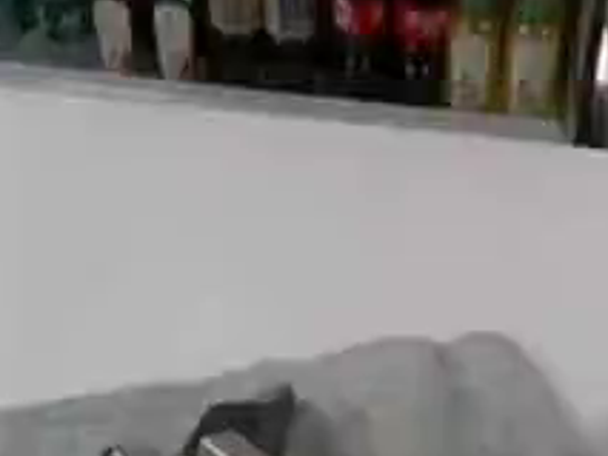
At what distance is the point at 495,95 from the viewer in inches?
43.99

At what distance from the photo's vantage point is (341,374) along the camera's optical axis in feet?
0.770

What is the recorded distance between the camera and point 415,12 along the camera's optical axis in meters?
1.078

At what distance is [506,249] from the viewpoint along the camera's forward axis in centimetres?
27.3

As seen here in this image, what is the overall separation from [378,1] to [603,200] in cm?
83.1

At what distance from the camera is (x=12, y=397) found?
9.24 inches

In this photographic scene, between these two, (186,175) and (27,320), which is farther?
(186,175)

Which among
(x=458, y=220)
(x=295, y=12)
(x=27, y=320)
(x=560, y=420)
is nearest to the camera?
(x=560, y=420)

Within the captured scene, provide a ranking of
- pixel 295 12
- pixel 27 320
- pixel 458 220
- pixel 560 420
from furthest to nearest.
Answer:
pixel 295 12 > pixel 458 220 > pixel 27 320 > pixel 560 420

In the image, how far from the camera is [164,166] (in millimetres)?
314

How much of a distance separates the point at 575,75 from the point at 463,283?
0.795 m

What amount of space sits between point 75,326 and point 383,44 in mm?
905

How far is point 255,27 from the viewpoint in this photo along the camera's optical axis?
1.140 m

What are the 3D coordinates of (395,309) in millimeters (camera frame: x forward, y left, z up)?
(254, -25, -22)

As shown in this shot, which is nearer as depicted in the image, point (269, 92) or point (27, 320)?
point (27, 320)

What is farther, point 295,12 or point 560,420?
point 295,12

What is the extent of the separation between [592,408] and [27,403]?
0.437 feet

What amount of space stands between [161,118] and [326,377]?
0.459 ft

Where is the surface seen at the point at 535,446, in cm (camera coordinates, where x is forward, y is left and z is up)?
(21.3, -5.3, -5.0)

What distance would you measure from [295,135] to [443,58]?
814 mm

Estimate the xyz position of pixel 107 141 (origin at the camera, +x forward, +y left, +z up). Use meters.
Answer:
(0.328, 0.064, 0.029)

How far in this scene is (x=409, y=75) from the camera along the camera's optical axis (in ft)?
3.717

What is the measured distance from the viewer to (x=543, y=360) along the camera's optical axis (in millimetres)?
236
